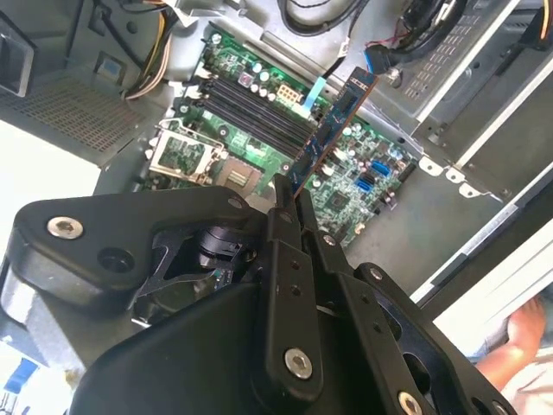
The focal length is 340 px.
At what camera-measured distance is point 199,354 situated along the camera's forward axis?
6.3 cm

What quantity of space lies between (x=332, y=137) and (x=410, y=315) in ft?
0.243

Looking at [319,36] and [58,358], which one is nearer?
[58,358]

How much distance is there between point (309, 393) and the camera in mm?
58

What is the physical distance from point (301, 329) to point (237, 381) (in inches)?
0.64

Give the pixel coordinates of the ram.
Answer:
[333,130]

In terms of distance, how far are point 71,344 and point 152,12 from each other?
0.321 m

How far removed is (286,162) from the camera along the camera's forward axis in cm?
36.4

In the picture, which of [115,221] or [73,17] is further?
[73,17]

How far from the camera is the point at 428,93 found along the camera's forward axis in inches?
8.41

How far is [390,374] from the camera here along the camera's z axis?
68 mm

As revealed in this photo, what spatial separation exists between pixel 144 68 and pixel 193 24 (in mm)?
60

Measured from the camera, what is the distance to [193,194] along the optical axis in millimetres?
104

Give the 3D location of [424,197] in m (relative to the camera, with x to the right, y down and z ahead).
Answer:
(0.146, -0.009, 0.334)

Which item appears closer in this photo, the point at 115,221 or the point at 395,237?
the point at 115,221

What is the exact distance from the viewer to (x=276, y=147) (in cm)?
34.9

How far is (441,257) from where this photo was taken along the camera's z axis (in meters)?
0.280

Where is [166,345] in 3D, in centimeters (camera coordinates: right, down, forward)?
(-2.0, 2.5, 6.1)
